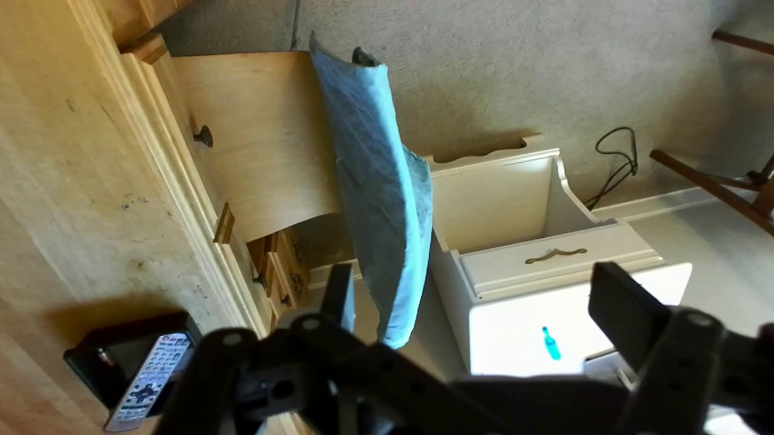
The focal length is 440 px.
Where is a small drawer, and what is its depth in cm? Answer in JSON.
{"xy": [528, 261], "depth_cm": 96.5}
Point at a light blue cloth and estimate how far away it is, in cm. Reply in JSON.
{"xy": [385, 185], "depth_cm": 61.6}
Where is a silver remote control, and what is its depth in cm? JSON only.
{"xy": [152, 376], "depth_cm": 65.6}
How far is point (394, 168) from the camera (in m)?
0.534
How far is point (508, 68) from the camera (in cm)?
129.2
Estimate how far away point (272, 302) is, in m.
0.973
